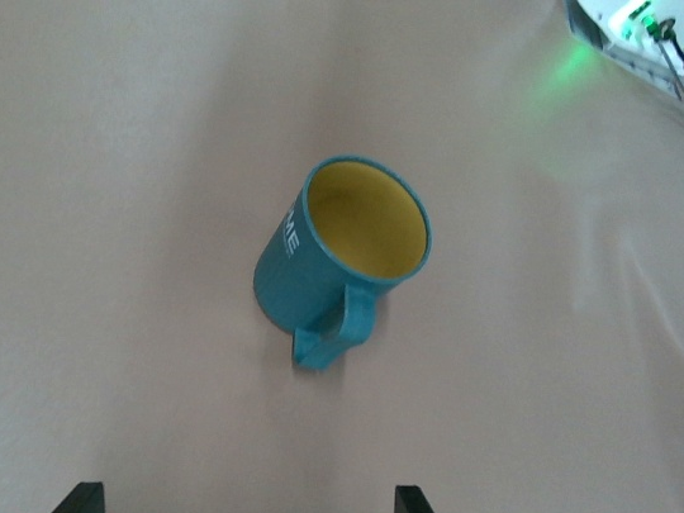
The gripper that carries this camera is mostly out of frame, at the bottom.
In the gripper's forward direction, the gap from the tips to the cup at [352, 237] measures 0.147 metres.
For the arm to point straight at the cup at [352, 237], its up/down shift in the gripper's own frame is 0.094 metres up.
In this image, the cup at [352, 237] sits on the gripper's right.
